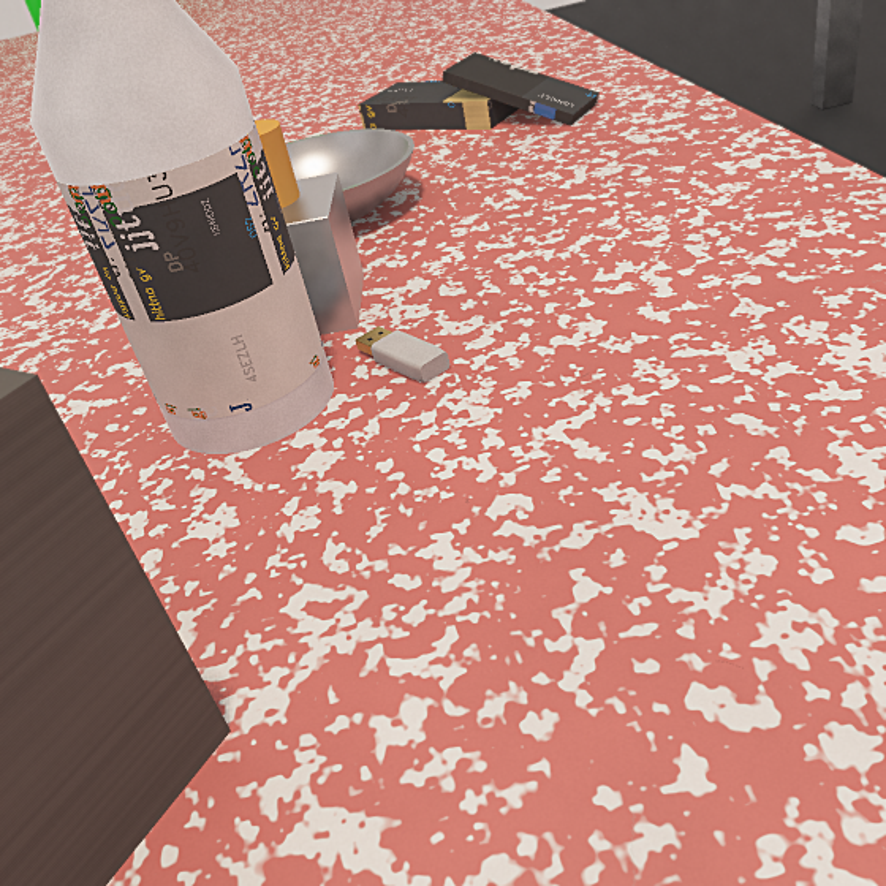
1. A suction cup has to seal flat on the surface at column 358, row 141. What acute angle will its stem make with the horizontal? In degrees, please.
29
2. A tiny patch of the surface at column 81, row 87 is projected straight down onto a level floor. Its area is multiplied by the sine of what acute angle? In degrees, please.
29
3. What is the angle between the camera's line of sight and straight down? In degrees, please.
55
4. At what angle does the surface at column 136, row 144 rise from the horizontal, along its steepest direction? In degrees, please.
90
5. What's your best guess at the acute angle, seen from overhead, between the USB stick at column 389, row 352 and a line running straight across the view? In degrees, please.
48
